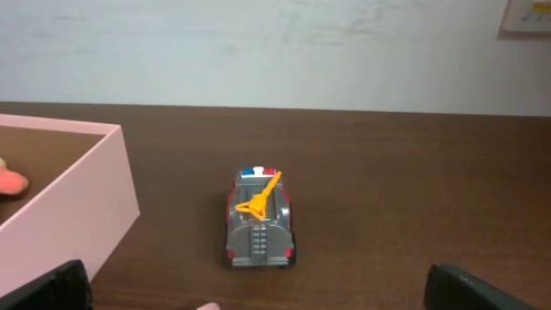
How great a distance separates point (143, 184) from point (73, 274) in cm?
34.9

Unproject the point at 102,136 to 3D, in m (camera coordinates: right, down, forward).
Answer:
(-0.155, -0.016, 0.315)

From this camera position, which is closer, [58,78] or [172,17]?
[172,17]

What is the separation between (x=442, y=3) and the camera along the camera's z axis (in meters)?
0.531

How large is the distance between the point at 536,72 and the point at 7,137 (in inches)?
28.70

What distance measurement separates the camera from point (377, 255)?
33.4 cm

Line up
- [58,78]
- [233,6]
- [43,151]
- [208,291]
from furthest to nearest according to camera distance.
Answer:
[58,78], [233,6], [43,151], [208,291]

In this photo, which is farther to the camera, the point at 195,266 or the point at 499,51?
the point at 499,51

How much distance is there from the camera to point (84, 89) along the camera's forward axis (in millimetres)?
611

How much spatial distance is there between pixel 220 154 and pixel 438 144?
0.312 metres

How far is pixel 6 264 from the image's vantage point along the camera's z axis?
0.672 feet

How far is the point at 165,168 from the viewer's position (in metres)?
0.447

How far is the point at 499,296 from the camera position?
7.4 centimetres

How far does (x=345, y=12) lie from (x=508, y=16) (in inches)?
9.33

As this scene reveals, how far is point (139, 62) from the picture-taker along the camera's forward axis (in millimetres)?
586

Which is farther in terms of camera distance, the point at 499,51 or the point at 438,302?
the point at 499,51

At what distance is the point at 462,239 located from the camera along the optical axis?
0.356 m

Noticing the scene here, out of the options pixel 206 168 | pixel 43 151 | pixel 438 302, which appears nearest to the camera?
pixel 438 302

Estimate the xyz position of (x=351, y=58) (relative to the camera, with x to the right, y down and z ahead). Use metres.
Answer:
(0.122, -0.155, 0.577)

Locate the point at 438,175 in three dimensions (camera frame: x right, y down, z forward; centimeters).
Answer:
(20.2, 2.5, 45.4)

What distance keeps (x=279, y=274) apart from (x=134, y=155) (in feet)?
0.894

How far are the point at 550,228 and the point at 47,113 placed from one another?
710 mm

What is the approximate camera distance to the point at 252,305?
283 millimetres
